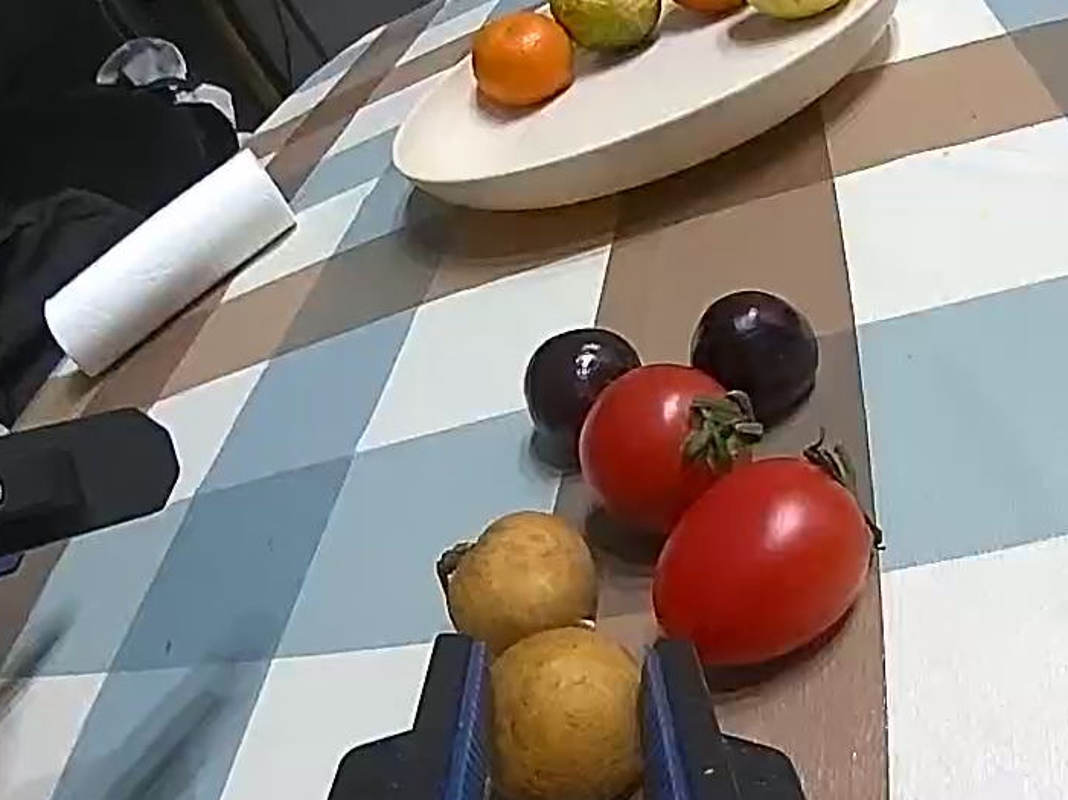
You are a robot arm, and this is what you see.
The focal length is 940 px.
**Question:** In photo terms, if a rope tied to the white paper roll is pulled rightwards, does the white paper roll move away from the centre or toward the centre?
A: away from the centre B: toward the centre
**Answer:** B

**Question:** Should the camera swing right or left to carry the red tomato seen at (765, 563) away from the centre of the view?
A: right B: left
**Answer:** B

**Question:** A hand reaching in from which edge of the photo is more likely to knock the white paper roll, left or right?
A: right B: left
**Answer:** B

**Question:** Which way, right or left, should the red tomato seen at (765, 563) be pushed, as seen from the camera, to bring it to the middle of the picture?
A: left B: right
**Answer:** A

**Question:** A robot ignoring depth compares the image sizes of the red tomato seen at (765, 563) and the white paper roll. Would it overestimate or underestimate the true size of the red tomato seen at (765, 563) relative to the white paper roll?
A: underestimate B: overestimate
**Answer:** B

**Question:** If I tell someone to run a cable straight from the camera to one object, which needs more cable, the white paper roll or the red tomato seen at (765, 563)?
A: the red tomato B: the white paper roll
**Answer:** B

